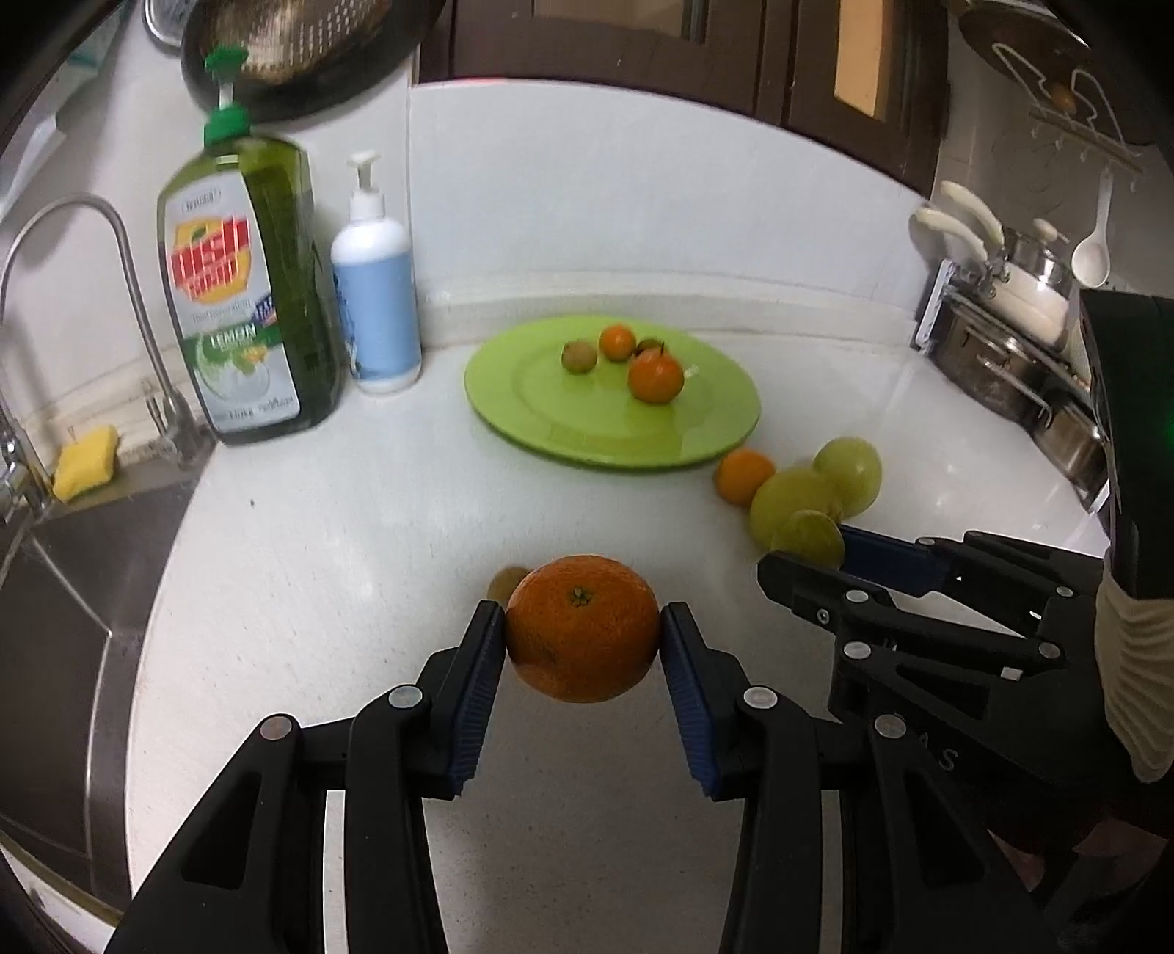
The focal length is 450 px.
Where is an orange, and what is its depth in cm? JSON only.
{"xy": [582, 627], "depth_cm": 10.4}
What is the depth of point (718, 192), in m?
0.364
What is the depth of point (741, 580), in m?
0.219
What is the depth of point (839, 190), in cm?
37.7
